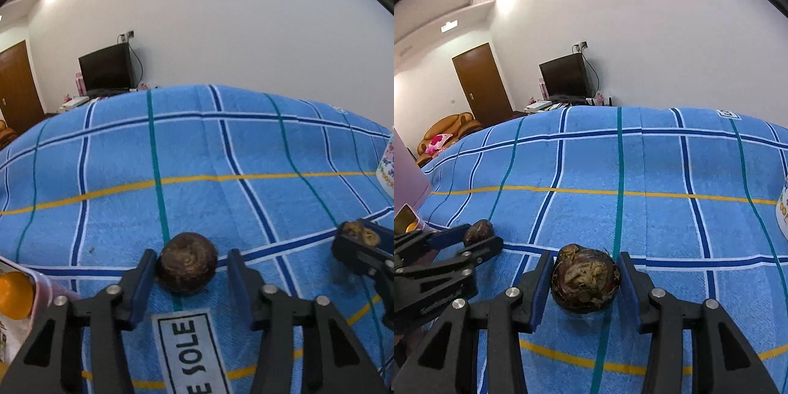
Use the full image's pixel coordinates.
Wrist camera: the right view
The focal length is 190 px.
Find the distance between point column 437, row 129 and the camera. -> Around 250.0 cm.
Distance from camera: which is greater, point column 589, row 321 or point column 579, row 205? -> Point column 579, row 205.
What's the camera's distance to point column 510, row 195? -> Roughly 21.9 cm.
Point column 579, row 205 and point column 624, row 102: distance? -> Around 145.8 cm, point to point.
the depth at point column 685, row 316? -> It's 6.0 cm away.
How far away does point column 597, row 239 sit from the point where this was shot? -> Depth: 15.5 cm.
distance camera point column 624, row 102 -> I'd say 137.8 cm.
